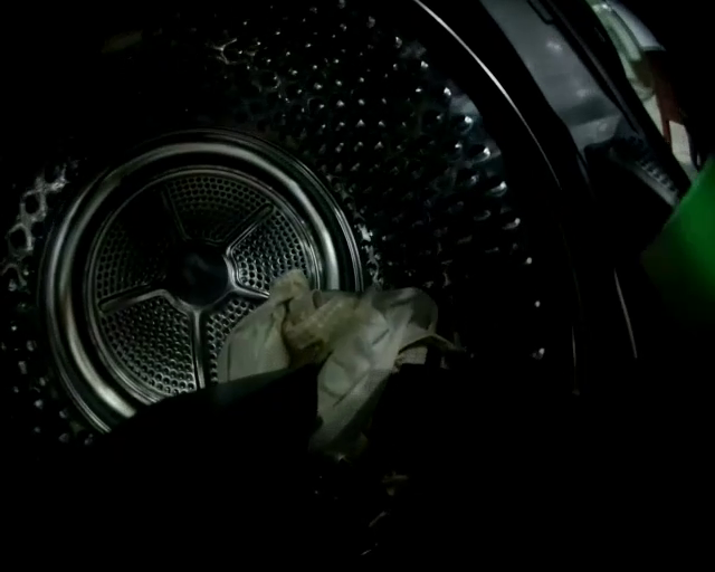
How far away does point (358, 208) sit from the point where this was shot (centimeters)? 36 cm
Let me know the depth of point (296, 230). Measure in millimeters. 321 mm
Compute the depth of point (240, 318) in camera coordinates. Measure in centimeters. 23 cm
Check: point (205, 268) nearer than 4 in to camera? no
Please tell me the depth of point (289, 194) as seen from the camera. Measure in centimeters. 30 cm
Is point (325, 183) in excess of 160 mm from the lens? yes
